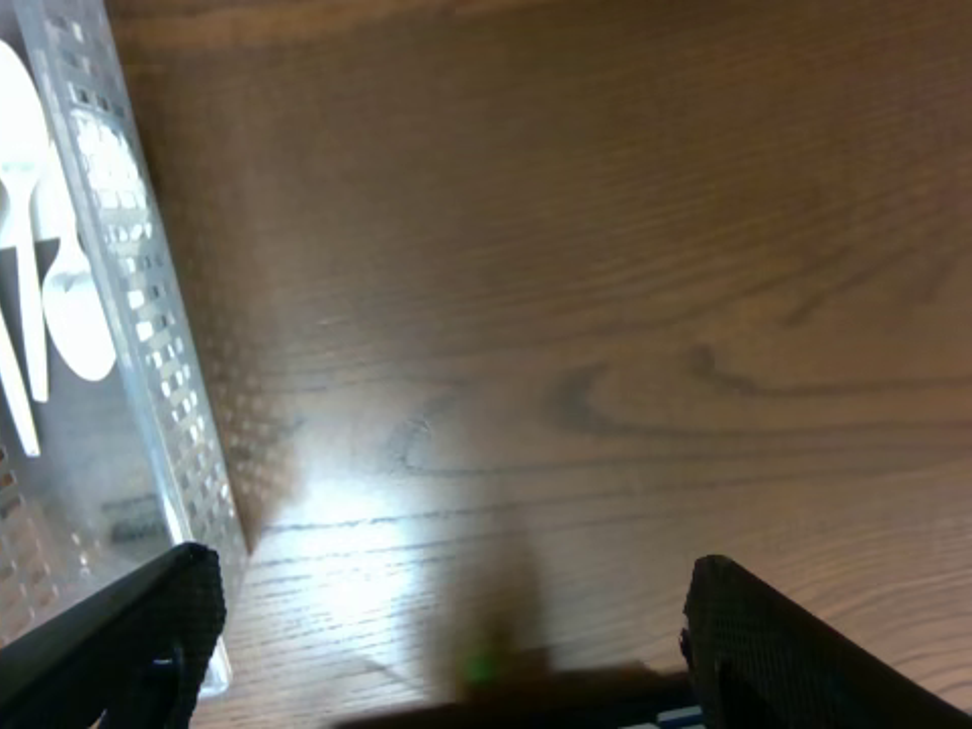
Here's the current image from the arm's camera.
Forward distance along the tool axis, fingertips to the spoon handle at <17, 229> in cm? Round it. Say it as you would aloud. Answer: twenty-four centimetres
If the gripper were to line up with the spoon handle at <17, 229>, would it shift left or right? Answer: left
